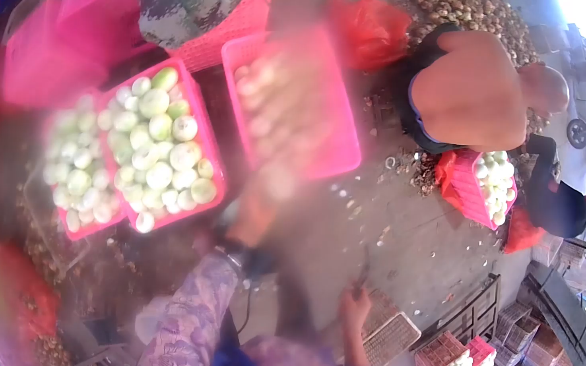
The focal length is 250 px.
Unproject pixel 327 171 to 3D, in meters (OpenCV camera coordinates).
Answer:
(0.156, -0.053, 1.085)

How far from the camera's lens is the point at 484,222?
1149 mm

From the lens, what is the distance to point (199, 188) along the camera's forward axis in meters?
0.697

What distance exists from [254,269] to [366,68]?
111.6cm

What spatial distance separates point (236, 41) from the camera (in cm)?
71.1

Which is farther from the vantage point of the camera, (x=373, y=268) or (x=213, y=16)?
(x=373, y=268)

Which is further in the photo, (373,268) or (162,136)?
(373,268)

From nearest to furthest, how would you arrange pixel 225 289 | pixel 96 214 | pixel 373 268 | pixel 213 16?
1. pixel 225 289
2. pixel 213 16
3. pixel 96 214
4. pixel 373 268

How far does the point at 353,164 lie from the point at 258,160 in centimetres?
46.0

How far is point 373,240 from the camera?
1.275 metres

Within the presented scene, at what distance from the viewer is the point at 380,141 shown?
3.827 feet

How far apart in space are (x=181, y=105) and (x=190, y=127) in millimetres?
87

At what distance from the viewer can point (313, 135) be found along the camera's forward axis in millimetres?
997

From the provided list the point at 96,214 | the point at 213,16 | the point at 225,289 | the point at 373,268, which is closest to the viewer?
the point at 225,289

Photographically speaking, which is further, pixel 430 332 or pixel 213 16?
pixel 430 332

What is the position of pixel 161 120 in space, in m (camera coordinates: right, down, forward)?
(-0.386, -0.191, 0.633)

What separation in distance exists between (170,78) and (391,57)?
0.998 meters

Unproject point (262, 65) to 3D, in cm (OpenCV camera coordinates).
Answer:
(-11.6, -46.1, 87.3)

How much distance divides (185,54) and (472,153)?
4.662 ft

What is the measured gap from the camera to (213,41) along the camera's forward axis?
73.2 cm

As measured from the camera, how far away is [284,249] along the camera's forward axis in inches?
42.83

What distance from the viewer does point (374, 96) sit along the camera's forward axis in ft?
3.567

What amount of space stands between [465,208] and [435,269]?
45.3cm
